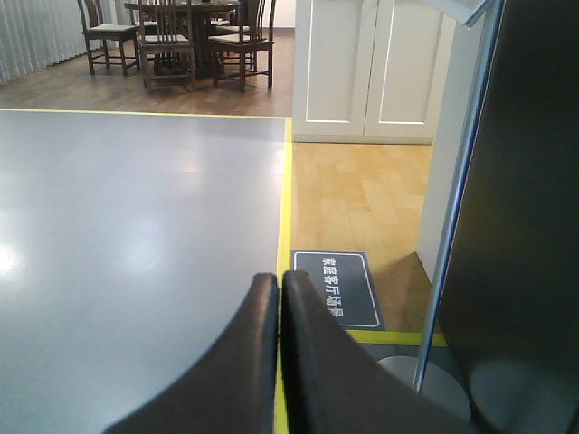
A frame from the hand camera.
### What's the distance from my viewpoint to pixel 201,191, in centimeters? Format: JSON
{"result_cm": 236}

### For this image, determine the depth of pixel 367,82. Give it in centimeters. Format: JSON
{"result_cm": 292}

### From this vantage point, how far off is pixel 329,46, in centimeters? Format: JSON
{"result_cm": 284}

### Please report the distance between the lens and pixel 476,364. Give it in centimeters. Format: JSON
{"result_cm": 115}

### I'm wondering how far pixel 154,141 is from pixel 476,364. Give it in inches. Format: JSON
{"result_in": 98}

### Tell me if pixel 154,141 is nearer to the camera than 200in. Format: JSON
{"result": true}

